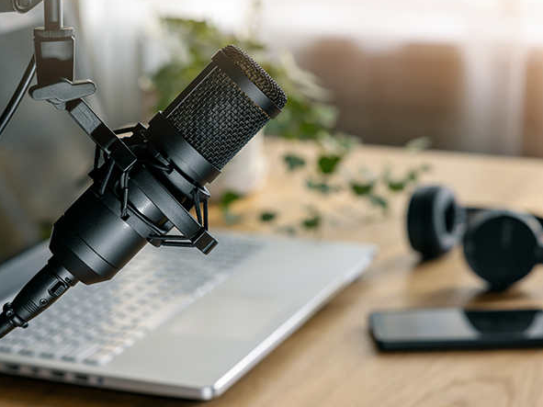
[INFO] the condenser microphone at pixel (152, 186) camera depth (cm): 64.5
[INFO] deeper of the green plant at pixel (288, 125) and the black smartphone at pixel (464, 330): green plant
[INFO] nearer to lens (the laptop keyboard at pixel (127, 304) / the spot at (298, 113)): laptop keyboard at pixel (127, 304)
